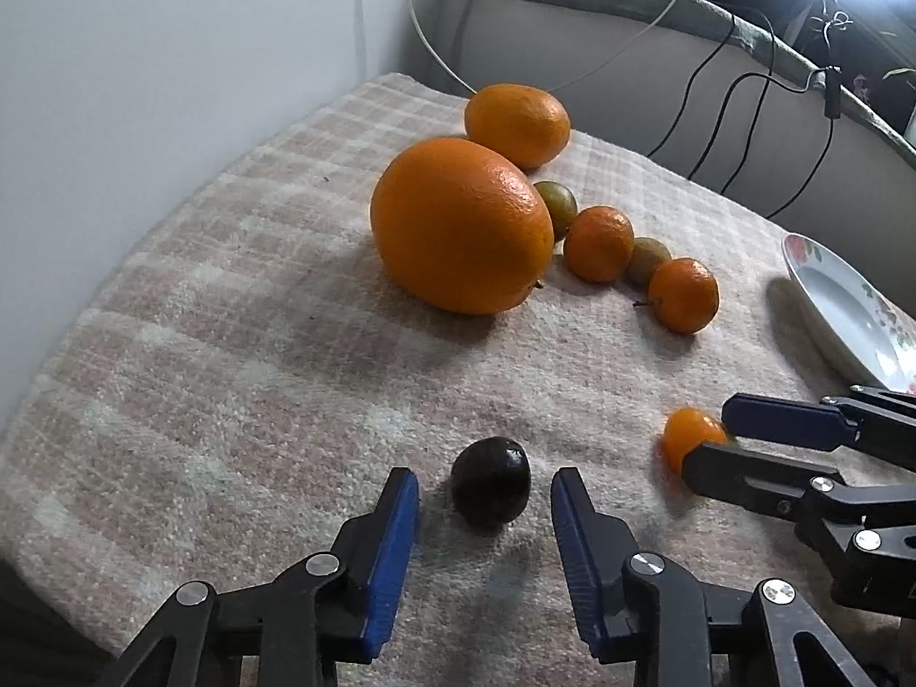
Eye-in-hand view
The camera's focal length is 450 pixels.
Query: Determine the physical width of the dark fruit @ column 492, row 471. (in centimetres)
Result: 2.3
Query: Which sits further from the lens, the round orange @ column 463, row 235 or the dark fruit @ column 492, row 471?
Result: round orange
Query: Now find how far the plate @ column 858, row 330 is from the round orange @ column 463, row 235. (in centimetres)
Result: 34.8
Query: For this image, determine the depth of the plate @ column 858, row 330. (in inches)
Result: 11.0
